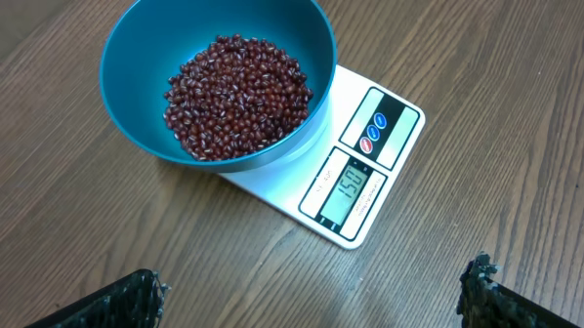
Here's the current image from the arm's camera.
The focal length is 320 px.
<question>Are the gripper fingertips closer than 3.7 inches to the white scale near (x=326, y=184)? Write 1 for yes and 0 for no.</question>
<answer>0</answer>
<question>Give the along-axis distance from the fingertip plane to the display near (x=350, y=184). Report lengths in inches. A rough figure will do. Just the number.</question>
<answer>7</answer>
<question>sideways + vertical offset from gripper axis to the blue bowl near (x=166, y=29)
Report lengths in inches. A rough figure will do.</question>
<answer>left by 5 and up by 3</answer>
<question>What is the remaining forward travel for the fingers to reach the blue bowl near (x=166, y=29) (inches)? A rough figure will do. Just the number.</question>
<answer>9</answer>
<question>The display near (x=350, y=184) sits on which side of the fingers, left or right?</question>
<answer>right</answer>
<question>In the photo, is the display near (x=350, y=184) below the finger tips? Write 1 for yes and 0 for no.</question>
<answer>0</answer>
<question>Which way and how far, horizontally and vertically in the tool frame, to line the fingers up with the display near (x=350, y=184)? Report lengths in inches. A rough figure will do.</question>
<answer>right by 1 and down by 2</answer>
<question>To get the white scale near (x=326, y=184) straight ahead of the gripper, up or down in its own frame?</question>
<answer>down</answer>
